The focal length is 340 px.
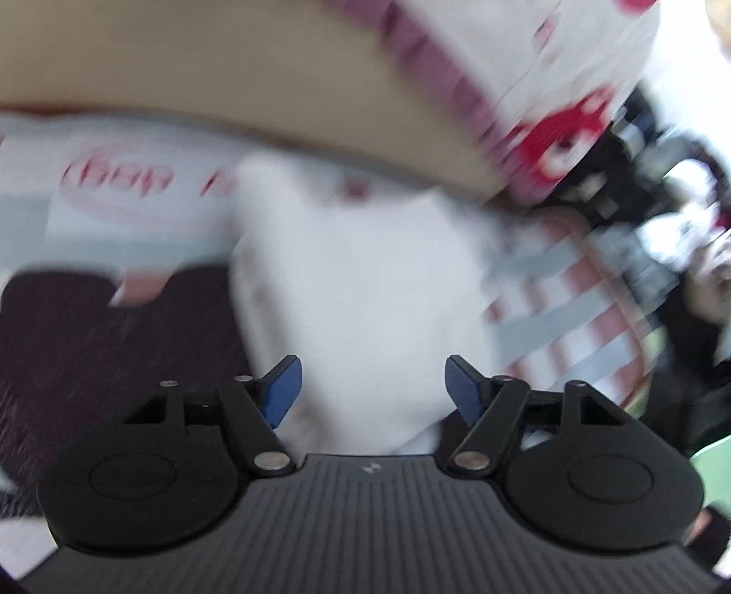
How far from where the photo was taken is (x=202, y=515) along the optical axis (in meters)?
0.046

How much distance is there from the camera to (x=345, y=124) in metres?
0.361

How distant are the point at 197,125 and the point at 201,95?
3.7 cm

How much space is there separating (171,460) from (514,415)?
8.3 cm

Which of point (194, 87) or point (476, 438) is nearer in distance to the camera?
point (476, 438)

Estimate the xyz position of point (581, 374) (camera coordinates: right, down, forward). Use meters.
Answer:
(0.397, 0.144, 0.532)

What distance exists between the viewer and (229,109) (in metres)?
0.285

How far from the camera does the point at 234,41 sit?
21.9 cm

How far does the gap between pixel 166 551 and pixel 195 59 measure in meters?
0.332

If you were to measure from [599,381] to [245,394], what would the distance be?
2.179ft

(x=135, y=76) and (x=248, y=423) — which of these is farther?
(x=135, y=76)

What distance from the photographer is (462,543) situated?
44 mm

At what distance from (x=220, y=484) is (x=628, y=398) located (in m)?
0.713

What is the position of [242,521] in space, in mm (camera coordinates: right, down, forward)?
(-22, 39, 47)

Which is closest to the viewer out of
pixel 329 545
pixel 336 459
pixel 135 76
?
pixel 329 545

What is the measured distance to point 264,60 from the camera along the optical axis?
25.0cm

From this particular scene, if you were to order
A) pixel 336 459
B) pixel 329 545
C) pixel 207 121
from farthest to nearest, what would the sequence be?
pixel 207 121 > pixel 336 459 > pixel 329 545

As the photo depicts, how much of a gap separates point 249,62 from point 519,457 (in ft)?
1.118

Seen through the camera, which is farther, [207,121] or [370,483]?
[207,121]

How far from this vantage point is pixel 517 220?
0.670m

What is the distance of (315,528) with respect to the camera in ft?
0.156

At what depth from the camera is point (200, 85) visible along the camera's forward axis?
246 millimetres

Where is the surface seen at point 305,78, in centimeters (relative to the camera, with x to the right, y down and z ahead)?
(-6.1, -21.7, 28.6)
